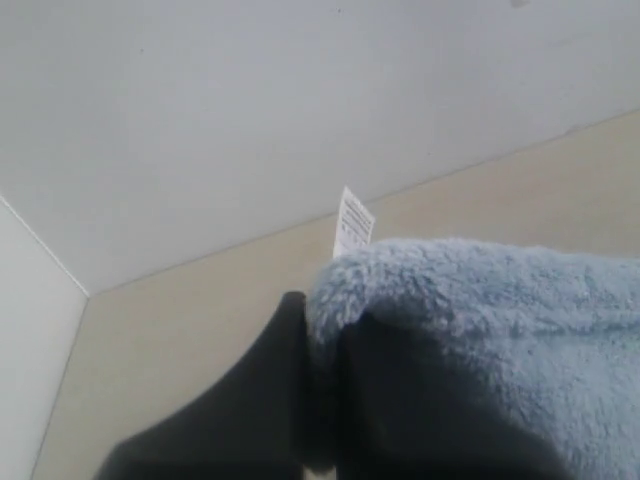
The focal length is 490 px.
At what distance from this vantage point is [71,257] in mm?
785

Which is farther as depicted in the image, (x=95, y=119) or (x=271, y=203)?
(x=271, y=203)

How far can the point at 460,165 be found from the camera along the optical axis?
74.5 centimetres

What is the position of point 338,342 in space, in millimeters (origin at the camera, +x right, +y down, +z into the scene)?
(4, 24, 93)

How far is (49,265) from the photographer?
78.3cm

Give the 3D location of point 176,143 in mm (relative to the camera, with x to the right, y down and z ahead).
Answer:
(-193, -101, 672)

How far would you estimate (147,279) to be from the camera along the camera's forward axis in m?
0.834

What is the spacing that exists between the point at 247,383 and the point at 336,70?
591 mm

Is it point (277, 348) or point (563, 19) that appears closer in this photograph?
point (277, 348)

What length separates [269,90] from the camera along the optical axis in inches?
25.02

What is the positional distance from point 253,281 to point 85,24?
396 millimetres

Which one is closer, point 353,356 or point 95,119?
point 353,356

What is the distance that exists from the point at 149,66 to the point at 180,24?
0.220 ft

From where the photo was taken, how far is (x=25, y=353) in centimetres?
67.8

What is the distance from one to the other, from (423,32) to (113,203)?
1.609ft

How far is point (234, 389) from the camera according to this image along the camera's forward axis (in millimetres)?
72

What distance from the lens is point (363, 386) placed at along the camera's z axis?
7.3 cm

